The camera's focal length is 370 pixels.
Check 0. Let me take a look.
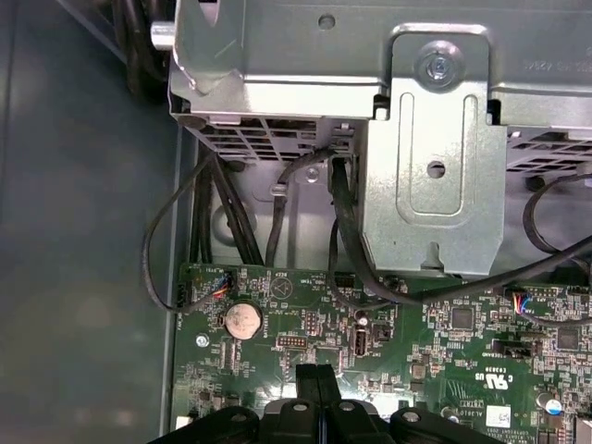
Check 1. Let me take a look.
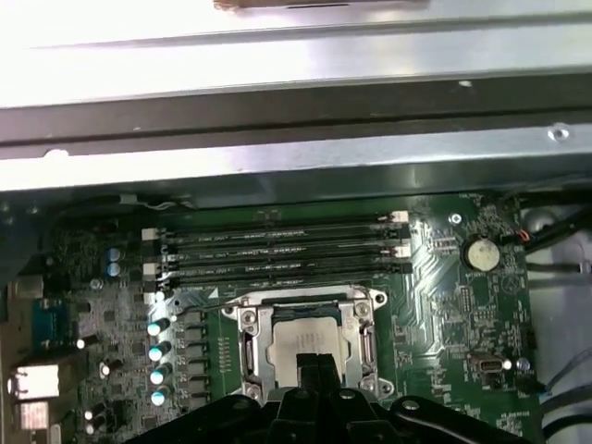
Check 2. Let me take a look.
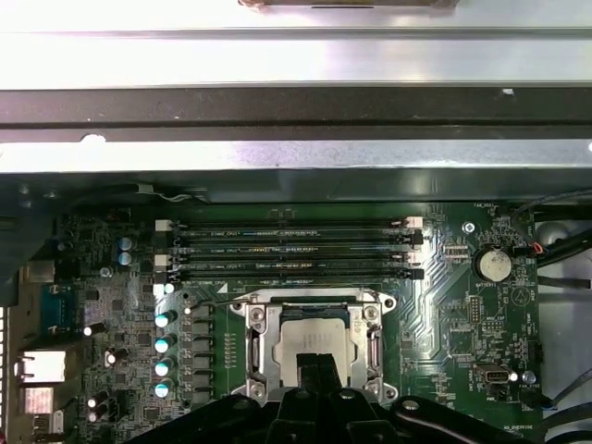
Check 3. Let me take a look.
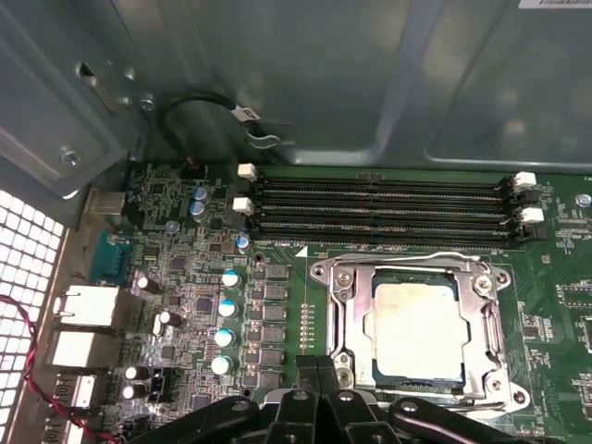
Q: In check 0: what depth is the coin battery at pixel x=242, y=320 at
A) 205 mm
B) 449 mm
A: A
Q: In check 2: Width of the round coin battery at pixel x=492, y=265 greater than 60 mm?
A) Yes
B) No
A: B
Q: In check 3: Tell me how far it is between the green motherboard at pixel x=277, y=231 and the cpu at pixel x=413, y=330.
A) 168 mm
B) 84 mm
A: B
